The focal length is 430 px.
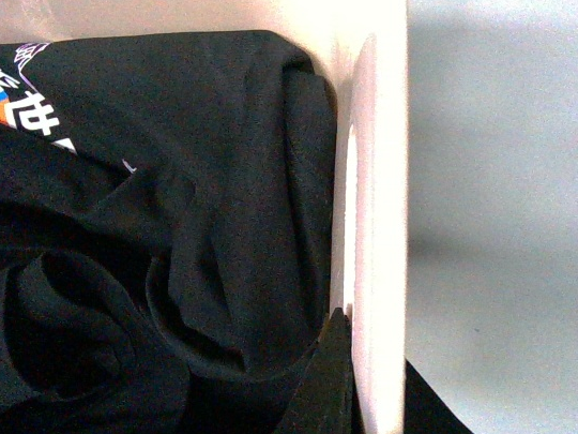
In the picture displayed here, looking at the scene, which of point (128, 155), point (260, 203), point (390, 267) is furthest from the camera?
point (128, 155)

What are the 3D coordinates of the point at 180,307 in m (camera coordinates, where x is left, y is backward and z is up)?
(0.047, -0.185, -0.039)

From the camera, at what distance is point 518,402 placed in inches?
11.17

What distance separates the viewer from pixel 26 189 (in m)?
0.228

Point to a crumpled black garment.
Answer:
(176, 228)

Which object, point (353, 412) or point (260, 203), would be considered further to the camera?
point (260, 203)

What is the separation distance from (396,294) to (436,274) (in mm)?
256

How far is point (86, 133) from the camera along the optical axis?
0.727ft

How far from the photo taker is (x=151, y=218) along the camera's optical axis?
0.220m

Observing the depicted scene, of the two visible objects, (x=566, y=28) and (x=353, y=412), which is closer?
(x=353, y=412)

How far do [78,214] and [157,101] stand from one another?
0.258 feet

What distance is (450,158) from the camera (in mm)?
308

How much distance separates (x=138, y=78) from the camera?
0.626ft

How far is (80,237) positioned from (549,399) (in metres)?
0.315

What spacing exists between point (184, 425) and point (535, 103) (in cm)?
31.6

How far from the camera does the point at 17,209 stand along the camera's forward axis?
0.786 feet

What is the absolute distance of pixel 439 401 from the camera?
0.220ft

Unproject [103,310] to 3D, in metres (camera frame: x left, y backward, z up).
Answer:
(0.097, -0.224, -0.049)
